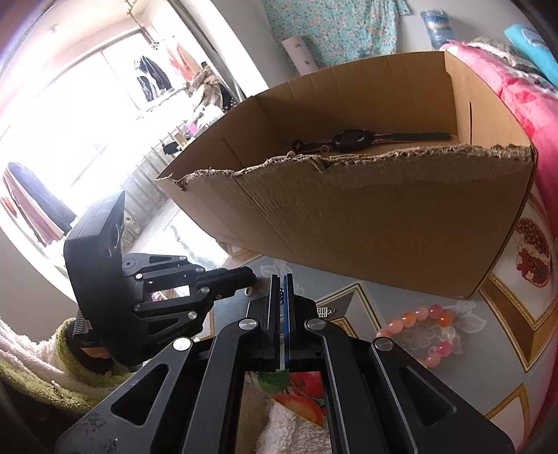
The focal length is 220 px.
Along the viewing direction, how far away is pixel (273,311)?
Pixel (273,311) sits about 0.092 meters away.

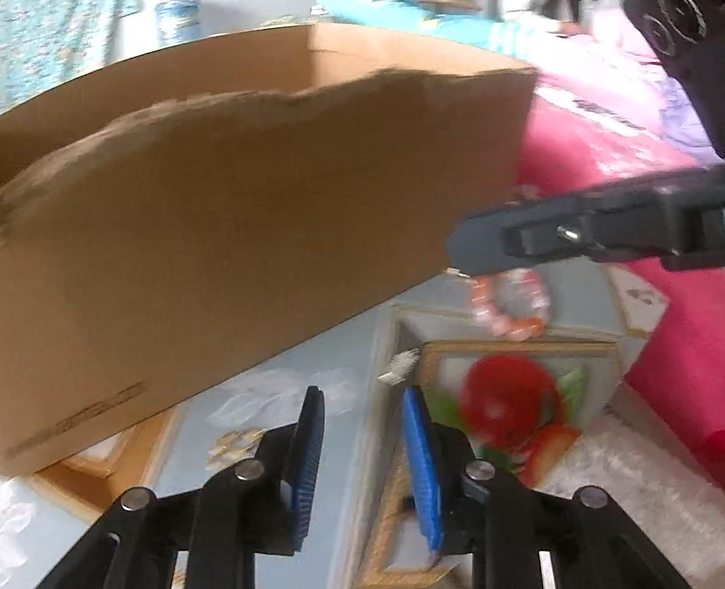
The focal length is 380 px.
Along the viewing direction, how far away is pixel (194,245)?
Pixel (194,245) sits about 0.101 meters away.

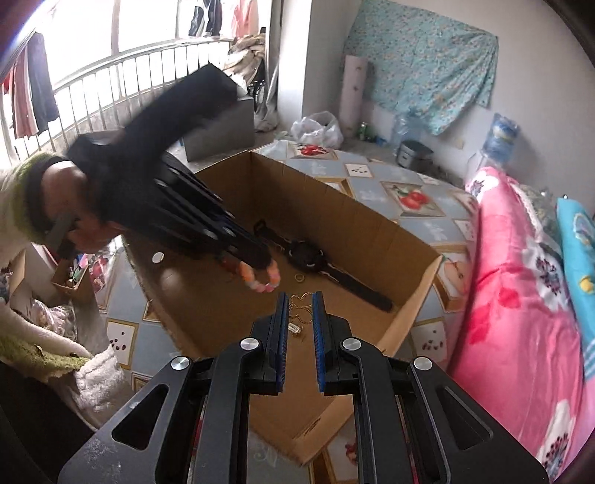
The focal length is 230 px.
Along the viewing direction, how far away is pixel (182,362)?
Pixel (182,362) sits about 0.063 meters away.

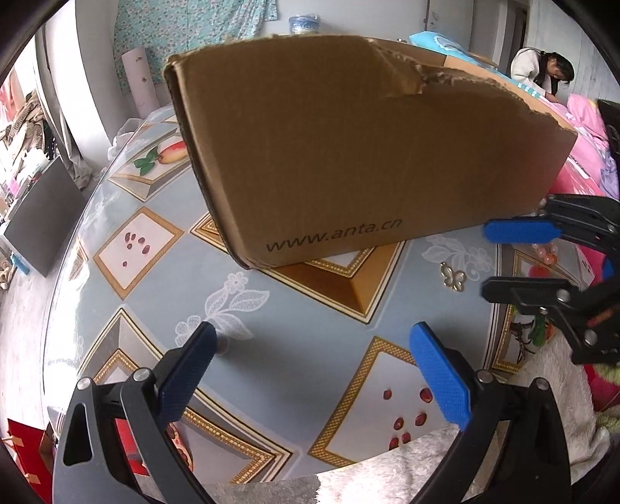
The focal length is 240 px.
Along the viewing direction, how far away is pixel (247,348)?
Pixel (247,348) sits about 0.108 meters away.

